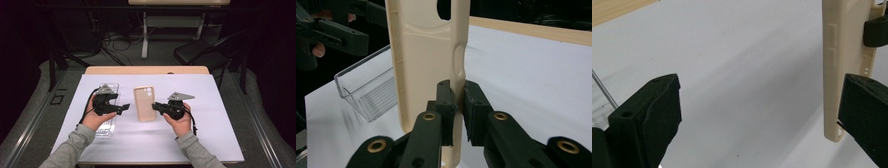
[request] Is pixel column 711, row 61 or is pixel column 878, row 142 the farther one from the camera?
[reply] Pixel column 711, row 61.
[request] Is pixel column 768, row 133 or is pixel column 764, row 44 the farther one from the camera?
[reply] Pixel column 764, row 44.
[request] Is pixel column 684, row 164 or is pixel column 637, row 16 the farther one from the camera?
[reply] Pixel column 637, row 16.
[request] Judging from the image, how far is pixel column 768, row 133 from pixel column 637, row 16? Measure in cm.
[reply] About 27.5 centimeters.
[request] Can you tell how far pixel column 787, row 18 is from the camera? Measure in cm.
[reply] About 36.8 centimeters.
